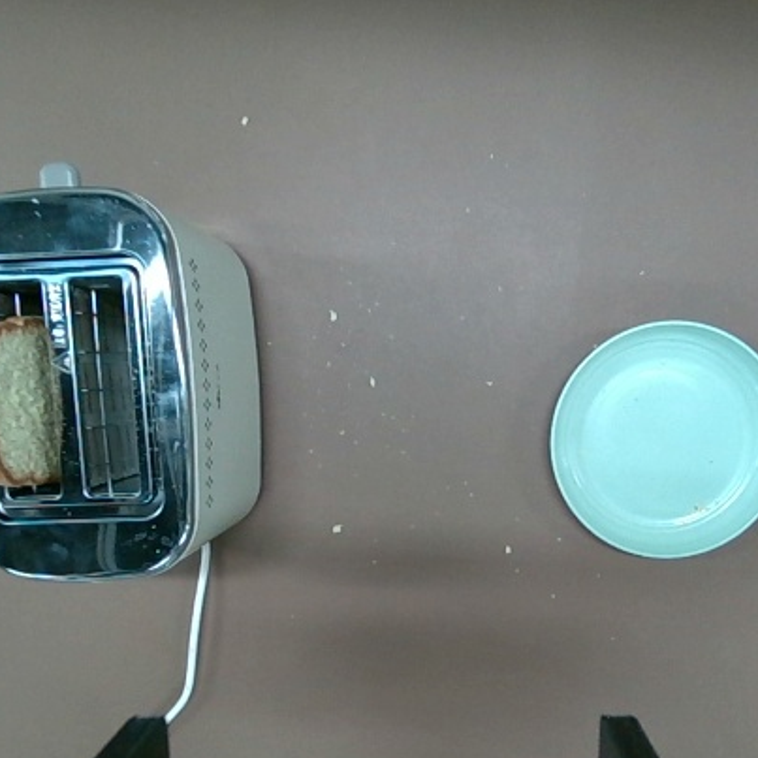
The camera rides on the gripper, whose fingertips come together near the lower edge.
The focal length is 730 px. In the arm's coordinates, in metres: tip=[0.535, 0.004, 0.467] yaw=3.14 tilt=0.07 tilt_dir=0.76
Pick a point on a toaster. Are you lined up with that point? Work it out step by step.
Toaster: at (213, 373)
Going straight down, the gripper lands at: (450, 451)
Error right in the picture ≈ -0.158 m
Error up in the picture ≈ 0.075 m
Picture right, in the arm's axes = (cos(yaw), sin(yaw)) = (cos(3.14), sin(3.14)) = (-1.000, 0.002)
Picture up, in the arm's axes = (-sin(yaw), cos(yaw)) = (-0.002, -1.000)
Move = error right × picture right + error up × picture up = -0.158 × (-1.000, 0.002) + 0.075 × (-0.002, -1.000) = (0.158, -0.075) m
Target = tip + move = (0.535, 0.004) + (0.158, -0.075) = (0.693, -0.071) m
Distance to move = √(0.158² + (-0.075)²) = 0.175 m
Lined up (within 0.02 m)? 0.175 ≥ 0.02, so no
